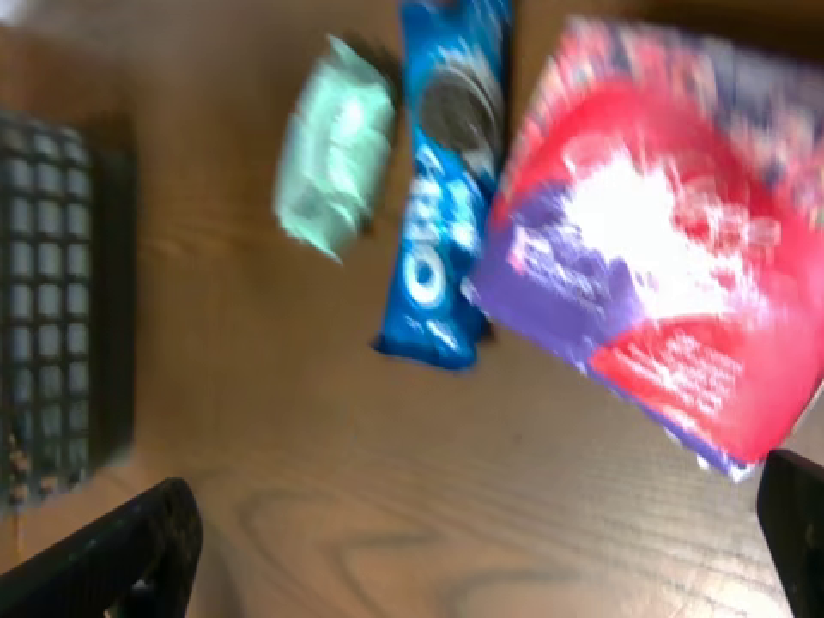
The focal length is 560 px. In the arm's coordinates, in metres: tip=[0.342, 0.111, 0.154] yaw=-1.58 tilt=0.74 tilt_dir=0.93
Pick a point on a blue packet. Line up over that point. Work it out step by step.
Blue packet: at (457, 35)
Spot straight below the gripper: (666, 405)
Gap right in the image ≈ -0.105 m
Gap up in the image ≈ 0.160 m
Image right, in the arm's axes = (cos(yaw), sin(yaw)) = (cos(-1.58), sin(-1.58)) = (-0.009, -1.000)
Image up, in the arm's axes = (-sin(yaw), cos(yaw)) = (1.000, -0.009)
Move = gap right × image right + gap up × image up = -0.105 × (-0.009, -1.000) + 0.160 × (1.000, -0.009) = (0.161, 0.104) m
Goal = tip + move = (0.342, 0.111) + (0.161, 0.104) = (0.503, 0.215) m
Length of the move = √(0.161² + 0.104²) = 0.192 m
Lined up before the move (within 0.02 m)? 0.192 ≥ 0.02, so no
